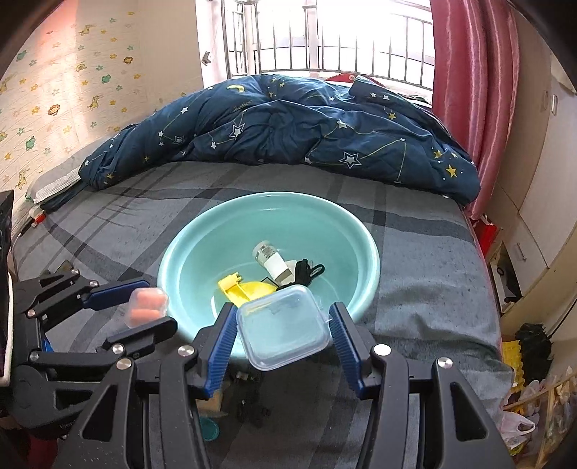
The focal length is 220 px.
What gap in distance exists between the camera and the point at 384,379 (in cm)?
6.0

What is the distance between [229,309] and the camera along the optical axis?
11.1 centimetres

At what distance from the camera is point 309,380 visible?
0.747 ft

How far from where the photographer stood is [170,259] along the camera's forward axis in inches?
10.37

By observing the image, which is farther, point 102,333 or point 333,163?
point 333,163

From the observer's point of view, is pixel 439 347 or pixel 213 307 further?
pixel 213 307

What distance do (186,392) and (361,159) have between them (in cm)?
56.3

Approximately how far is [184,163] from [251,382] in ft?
2.548

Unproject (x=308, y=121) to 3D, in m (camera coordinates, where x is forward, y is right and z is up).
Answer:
(0.510, 0.061, 0.340)

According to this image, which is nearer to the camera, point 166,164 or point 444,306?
point 444,306

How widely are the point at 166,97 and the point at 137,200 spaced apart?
127.2 centimetres

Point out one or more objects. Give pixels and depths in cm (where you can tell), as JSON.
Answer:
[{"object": "empty clear square box", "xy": [283, 332]}, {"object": "dark blue star quilt", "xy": [289, 126], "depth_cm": 55.8}]

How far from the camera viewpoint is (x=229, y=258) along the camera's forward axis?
0.361m

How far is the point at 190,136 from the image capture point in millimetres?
668

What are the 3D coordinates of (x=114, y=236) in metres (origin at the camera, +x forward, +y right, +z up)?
(0.461, -0.452, 0.036)

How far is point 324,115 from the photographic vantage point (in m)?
0.480

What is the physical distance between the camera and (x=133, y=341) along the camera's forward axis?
10.4 cm

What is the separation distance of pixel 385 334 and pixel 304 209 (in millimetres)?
221
